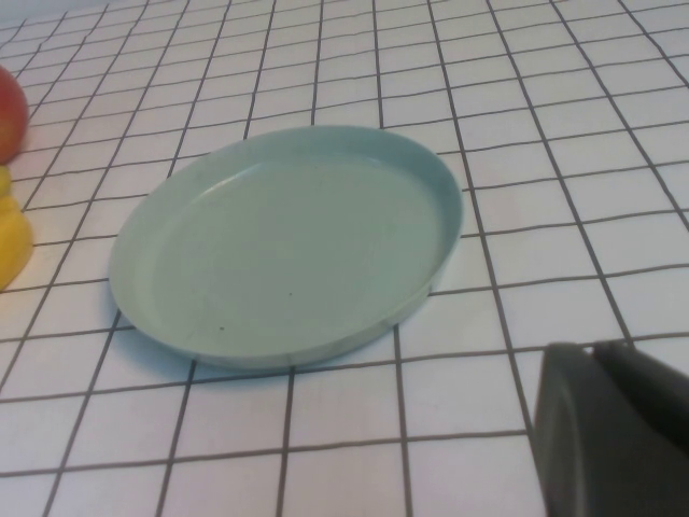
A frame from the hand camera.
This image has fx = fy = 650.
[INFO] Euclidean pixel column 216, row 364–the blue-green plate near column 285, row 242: 0.098 meters
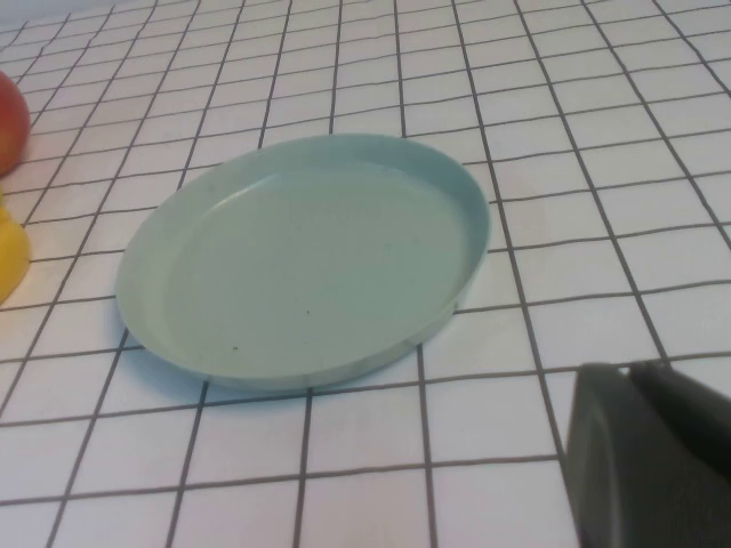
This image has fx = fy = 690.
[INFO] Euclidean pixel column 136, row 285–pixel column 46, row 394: 0.069 meters
